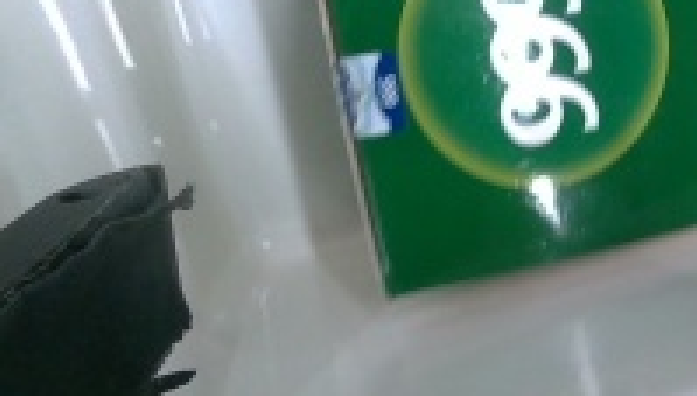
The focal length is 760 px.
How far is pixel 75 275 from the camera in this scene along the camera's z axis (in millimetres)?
77

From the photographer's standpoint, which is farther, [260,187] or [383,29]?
[260,187]

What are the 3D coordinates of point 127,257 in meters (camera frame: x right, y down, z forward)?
(-0.022, 0.006, 0.085)

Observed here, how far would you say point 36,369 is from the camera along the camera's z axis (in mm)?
72

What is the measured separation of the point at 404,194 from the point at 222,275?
95 millimetres

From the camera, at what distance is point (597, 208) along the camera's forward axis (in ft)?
0.502

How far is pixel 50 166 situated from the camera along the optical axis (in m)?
0.226

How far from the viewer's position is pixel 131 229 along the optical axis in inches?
3.36

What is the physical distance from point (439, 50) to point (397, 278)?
0.152 feet

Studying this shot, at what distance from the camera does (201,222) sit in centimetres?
22.9

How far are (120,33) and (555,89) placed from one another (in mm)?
127

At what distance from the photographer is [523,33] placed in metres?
0.146

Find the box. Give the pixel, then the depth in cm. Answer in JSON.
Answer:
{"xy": [530, 110], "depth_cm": 14.9}

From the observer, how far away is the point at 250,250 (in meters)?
0.231

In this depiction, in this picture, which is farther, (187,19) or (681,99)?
(187,19)

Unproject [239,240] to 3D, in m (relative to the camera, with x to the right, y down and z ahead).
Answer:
(-0.030, 0.012, 0.230)

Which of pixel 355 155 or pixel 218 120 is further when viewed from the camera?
pixel 218 120

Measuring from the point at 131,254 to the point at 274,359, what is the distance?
15.7 cm
